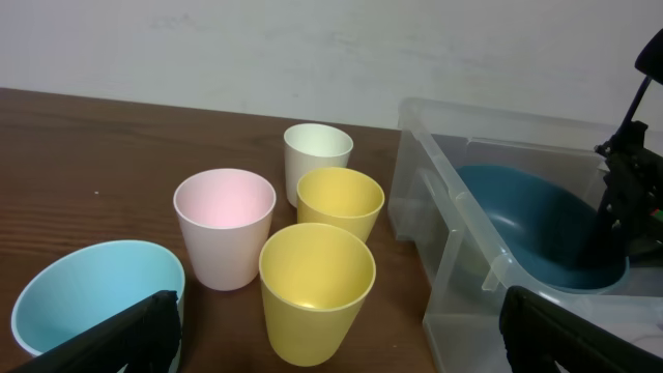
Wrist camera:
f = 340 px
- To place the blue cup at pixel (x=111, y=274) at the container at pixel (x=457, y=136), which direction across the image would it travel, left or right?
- Right
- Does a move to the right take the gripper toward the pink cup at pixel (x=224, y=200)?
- No
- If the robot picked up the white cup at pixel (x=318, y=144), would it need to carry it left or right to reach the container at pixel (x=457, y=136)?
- Right
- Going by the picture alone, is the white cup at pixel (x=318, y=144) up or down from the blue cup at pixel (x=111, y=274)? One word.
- Up
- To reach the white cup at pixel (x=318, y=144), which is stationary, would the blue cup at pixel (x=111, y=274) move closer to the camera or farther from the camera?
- Farther
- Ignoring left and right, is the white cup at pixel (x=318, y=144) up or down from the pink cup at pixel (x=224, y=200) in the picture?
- Up
